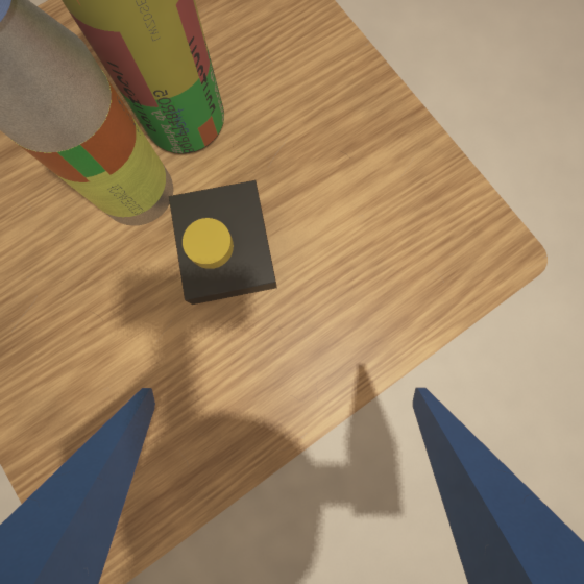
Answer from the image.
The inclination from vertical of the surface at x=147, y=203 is 0°.
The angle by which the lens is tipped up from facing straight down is 10°.
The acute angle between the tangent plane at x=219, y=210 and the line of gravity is 90°.
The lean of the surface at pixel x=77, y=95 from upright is 20°.
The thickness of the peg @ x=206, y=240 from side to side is 2.6 cm.
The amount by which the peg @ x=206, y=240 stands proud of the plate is 1.1 cm.
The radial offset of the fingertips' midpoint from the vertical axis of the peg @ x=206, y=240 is 8.9 cm.
